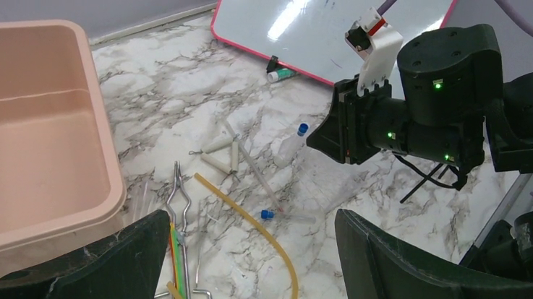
(1) In photo terms, if a rope tied to the pink plastic tub at <43, 191> is pulled leftwards, does the pink plastic tub at <43, 191> move toward the centre or away from the centre?
Solution: away from the centre
(2) If this photo were rotated 180 degrees, would the pink plastic tub at <43, 191> end up right of centre?
Solution: yes
